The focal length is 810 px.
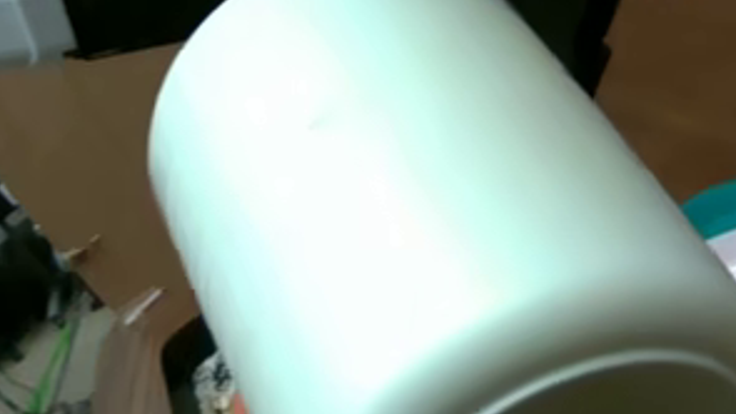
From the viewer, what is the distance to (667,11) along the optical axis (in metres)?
0.856

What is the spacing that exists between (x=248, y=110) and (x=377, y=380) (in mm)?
47

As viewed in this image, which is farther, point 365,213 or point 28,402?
point 28,402

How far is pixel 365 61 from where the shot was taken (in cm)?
11.1

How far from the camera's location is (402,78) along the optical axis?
108 millimetres

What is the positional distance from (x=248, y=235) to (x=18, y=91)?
0.947 metres

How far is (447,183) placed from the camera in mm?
94

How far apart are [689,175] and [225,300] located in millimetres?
570

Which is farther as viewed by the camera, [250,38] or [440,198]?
[250,38]

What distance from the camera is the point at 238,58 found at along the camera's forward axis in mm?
122

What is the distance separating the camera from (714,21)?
2.580 ft

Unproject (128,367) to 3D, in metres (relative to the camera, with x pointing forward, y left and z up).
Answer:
(0.851, 0.258, -0.173)

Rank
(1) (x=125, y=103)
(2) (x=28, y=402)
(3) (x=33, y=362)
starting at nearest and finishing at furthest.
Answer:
(1) (x=125, y=103) → (2) (x=28, y=402) → (3) (x=33, y=362)

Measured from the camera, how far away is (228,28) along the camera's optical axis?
128mm

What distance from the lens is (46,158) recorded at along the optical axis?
0.992 metres

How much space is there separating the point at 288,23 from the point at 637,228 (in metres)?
0.058

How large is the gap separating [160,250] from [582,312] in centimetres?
101.5

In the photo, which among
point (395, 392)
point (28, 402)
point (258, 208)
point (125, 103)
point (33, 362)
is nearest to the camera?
point (395, 392)

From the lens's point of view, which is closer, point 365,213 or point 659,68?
point 365,213

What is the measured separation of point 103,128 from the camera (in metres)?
0.978

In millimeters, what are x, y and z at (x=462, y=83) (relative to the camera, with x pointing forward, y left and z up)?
(107, -12, 16)

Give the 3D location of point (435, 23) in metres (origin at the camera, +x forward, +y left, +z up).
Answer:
(0.118, -0.009, 0.026)

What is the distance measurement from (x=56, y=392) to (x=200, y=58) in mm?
2994
